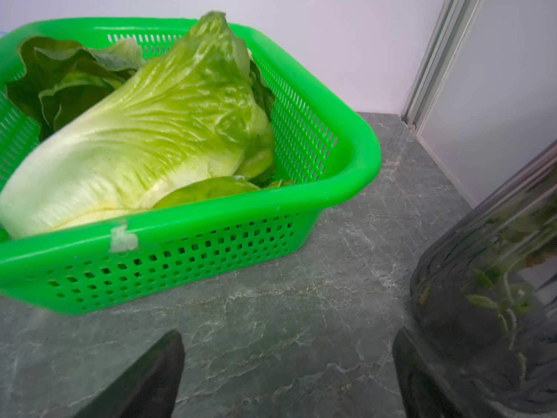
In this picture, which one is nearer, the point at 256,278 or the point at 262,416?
the point at 262,416

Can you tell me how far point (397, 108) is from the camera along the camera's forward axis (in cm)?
46.2

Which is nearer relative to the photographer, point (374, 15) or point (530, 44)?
point (530, 44)

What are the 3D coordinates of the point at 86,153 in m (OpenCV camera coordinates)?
(-0.108, -0.029, 0.142)

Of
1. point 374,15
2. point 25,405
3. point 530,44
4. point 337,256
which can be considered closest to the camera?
point 25,405

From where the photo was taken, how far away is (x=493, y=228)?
12.9cm

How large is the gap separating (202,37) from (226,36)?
0.53 inches

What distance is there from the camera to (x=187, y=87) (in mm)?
143

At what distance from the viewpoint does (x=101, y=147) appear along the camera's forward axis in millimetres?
143

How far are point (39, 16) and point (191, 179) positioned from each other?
1.385 ft

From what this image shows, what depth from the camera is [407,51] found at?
400 millimetres

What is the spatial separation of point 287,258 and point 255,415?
101mm

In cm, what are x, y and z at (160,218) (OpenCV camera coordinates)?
(-4.8, 0.3, 10.2)

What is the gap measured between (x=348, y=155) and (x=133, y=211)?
14.1cm

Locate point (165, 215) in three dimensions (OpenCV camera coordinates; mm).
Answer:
(-46, 3, 103)

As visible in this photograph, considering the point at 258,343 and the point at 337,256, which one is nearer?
the point at 258,343

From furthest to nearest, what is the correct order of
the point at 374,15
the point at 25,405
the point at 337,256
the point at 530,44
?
the point at 374,15, the point at 530,44, the point at 337,256, the point at 25,405

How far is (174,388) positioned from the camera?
0.10 m

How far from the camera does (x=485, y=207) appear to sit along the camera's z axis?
0.446 ft

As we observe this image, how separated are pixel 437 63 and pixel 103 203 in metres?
0.50

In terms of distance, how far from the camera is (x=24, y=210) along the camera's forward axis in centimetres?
14.3

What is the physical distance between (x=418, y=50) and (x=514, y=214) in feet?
1.29

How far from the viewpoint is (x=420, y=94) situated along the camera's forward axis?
43.1 cm
